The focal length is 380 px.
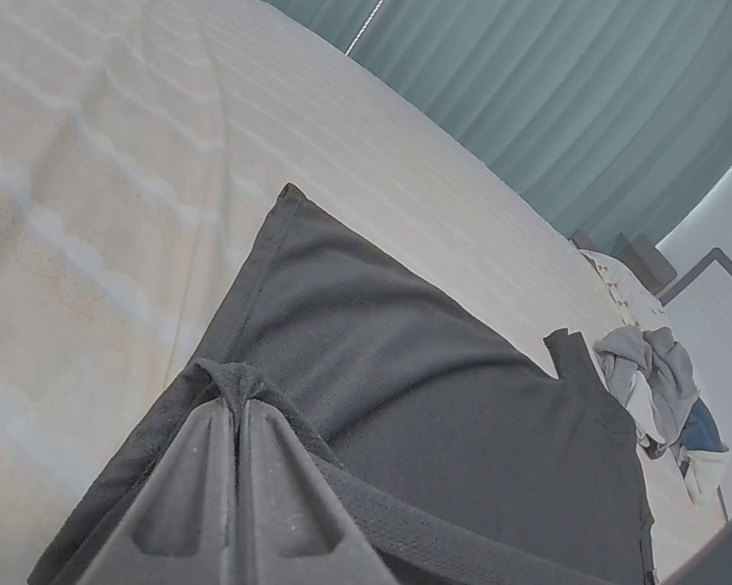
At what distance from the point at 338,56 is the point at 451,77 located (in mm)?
597

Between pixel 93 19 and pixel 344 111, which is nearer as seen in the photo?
pixel 93 19

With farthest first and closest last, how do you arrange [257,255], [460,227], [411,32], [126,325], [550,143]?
[550,143]
[411,32]
[460,227]
[257,255]
[126,325]

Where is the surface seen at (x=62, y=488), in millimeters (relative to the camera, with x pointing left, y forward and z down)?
(95, 96, 74)

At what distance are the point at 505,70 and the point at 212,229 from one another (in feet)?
5.22

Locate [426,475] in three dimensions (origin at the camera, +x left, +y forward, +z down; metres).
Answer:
(-0.037, 0.212, 0.101)

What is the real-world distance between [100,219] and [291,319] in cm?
12.1

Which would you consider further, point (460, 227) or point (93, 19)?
point (460, 227)

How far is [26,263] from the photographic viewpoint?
0.391 feet

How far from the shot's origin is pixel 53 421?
0.10 metres

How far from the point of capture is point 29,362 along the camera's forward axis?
4.14 inches

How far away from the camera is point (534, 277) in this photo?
0.69 meters

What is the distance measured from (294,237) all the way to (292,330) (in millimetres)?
77

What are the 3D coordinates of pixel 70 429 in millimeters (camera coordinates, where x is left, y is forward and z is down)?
(101, 107, 56)

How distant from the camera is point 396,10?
4.205 feet

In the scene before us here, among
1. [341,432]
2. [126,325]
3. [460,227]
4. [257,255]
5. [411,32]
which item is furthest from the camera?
[411,32]

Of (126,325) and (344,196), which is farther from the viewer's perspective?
(344,196)

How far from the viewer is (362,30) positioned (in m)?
1.34

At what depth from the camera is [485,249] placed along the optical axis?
1.901ft

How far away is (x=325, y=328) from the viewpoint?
0.755 feet

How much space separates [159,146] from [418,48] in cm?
148.7

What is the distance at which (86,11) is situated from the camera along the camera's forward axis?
25.7cm

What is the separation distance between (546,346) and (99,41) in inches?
24.59
